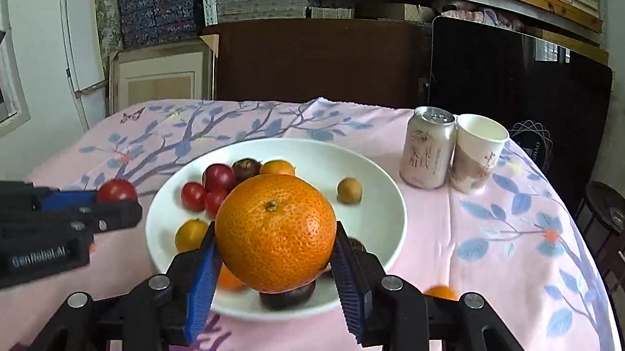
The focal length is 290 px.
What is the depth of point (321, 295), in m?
0.205
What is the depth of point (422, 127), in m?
0.300
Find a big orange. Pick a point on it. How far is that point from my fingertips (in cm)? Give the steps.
Where the fingertips would meet: at (279, 235), depth ~ 12.9 cm
Big orange: at (276, 226), depth ~ 9.2 cm
Ahead = object depth - fingertip depth = 9.2 - 12.9 = -3.7 cm
Right of the fingertips ~ -0.1 cm
Down from the fingertips ~ -1.4 cm
Distance = sqrt(ahead**2 + right**2 + down**2) = sqrt((-3.7)**2 + (-0.1)**2 + (-1.4)**2) = 4.0 cm
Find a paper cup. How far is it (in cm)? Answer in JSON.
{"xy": [480, 140], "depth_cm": 26.1}
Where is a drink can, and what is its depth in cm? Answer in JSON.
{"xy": [431, 128], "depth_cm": 29.2}
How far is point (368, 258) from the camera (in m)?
0.090
